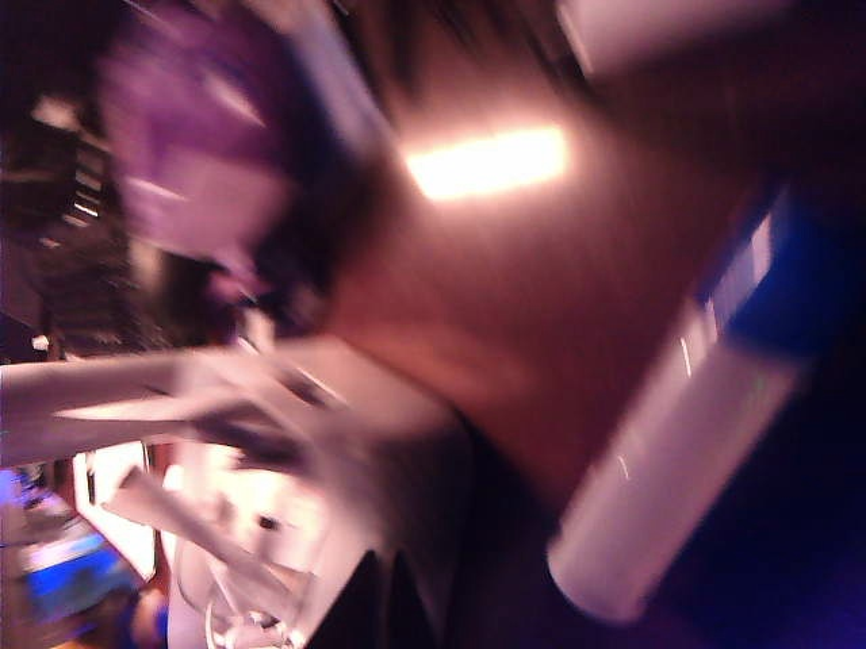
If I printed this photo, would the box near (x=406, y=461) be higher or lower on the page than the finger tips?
In the photo, the box near (x=406, y=461) appears higher than the finger tips.

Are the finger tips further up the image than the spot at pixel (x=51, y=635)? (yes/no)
Yes.

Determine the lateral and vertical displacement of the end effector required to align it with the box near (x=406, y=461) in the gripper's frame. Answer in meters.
The sideways and vertical offset from the gripper's axis to the box near (x=406, y=461) is 0.009 meters to the left and 0.110 meters down.

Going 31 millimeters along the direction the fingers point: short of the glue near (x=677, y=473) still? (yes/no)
yes

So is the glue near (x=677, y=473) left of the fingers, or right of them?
From what I can see, right.

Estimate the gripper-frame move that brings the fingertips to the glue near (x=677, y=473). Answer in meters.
Go 0.078 meters to the right, 0.053 meters down and 0.073 meters forward.

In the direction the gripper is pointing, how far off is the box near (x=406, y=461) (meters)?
That'd be 0.134 meters.

